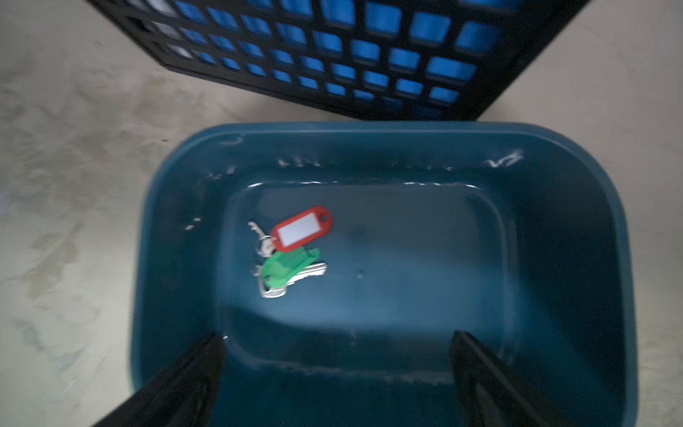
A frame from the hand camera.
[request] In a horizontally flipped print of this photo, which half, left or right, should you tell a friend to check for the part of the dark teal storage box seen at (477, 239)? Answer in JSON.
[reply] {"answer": "left"}
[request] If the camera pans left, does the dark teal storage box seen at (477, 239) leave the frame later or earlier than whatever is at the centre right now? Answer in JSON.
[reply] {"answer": "earlier"}
